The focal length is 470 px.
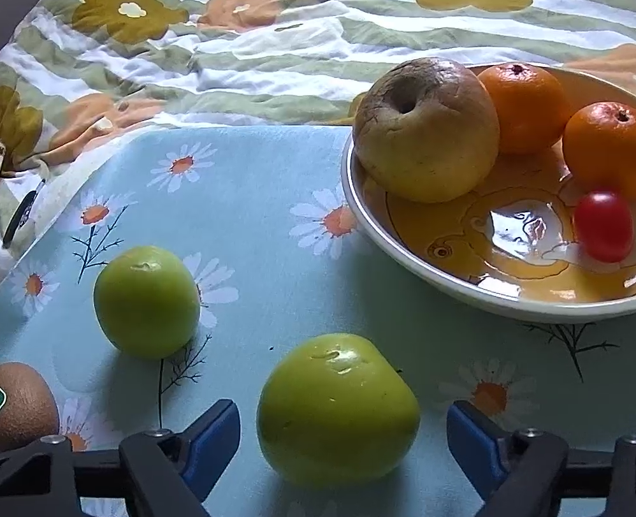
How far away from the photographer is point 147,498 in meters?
0.067

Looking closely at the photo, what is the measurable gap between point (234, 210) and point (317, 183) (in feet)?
0.174

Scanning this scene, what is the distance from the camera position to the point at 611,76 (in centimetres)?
61.7

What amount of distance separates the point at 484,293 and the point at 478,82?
0.103m

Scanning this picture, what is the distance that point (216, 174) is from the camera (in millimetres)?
320

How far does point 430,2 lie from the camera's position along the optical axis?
0.903 meters

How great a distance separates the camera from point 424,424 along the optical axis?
0.175 metres

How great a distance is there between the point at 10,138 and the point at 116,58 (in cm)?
31.2

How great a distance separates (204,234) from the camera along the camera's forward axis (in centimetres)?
28.1

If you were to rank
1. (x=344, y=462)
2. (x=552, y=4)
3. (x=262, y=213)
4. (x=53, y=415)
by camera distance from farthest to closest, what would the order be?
(x=552, y=4) > (x=262, y=213) > (x=53, y=415) > (x=344, y=462)

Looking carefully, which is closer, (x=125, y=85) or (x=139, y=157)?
(x=139, y=157)

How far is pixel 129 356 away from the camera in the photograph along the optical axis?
23.2 cm

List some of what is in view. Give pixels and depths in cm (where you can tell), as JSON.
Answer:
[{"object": "bowl", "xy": [524, 293]}, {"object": "green apple", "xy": [336, 407], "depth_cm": 12.3}]

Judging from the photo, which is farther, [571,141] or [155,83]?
[155,83]

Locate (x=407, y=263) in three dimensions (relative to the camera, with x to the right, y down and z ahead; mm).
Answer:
(35, 2, 185)

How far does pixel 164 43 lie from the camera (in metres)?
1.021

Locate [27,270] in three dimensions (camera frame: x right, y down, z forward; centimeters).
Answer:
(-19.3, 0.4, 27.4)

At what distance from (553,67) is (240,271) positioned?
23.6 centimetres
